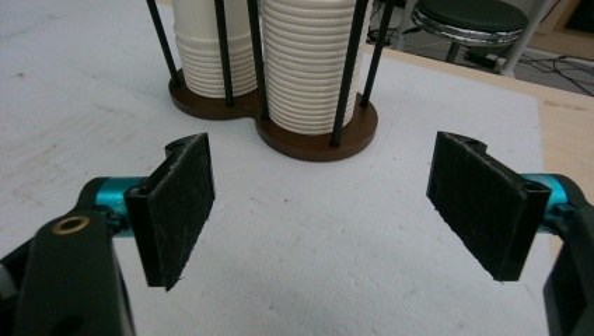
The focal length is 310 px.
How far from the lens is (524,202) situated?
0.069 meters

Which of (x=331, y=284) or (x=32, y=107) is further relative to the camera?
(x=32, y=107)

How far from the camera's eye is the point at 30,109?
275mm

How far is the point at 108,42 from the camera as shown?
1.252 ft

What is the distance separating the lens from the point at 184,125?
265 mm

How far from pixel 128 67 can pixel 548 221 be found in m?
0.382

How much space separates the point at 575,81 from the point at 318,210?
2.157 m

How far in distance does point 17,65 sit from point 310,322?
0.408 metres

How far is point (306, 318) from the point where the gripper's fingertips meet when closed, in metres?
0.084

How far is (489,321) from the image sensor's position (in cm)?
15.8

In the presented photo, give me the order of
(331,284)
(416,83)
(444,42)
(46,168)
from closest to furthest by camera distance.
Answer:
1. (331,284)
2. (46,168)
3. (416,83)
4. (444,42)

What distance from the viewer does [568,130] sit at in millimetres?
311

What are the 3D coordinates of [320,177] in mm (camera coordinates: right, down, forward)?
(17, 7, 228)

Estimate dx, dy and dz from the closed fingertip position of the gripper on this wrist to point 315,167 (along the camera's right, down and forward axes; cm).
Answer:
(0.6, -0.7, 12.2)

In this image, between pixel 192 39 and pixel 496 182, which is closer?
pixel 496 182

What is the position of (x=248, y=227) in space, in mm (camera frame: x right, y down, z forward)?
(-31, 38, 194)

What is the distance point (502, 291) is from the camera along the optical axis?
0.557ft

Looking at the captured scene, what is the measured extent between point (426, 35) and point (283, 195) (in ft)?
7.346

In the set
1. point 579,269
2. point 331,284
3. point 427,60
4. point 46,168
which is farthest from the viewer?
point 427,60

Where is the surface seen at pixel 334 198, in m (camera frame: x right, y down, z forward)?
(0.026, 0.021, 0.214)

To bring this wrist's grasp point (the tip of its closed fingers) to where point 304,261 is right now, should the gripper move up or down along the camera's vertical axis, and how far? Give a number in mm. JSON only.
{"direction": "down", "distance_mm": 49}

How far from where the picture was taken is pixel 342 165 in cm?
23.6

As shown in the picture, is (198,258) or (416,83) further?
(416,83)

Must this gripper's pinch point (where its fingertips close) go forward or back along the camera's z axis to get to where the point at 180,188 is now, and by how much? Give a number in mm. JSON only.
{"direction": "back", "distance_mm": 29}

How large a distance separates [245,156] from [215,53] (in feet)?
0.299

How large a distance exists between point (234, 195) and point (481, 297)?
0.161 m

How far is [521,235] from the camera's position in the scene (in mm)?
72
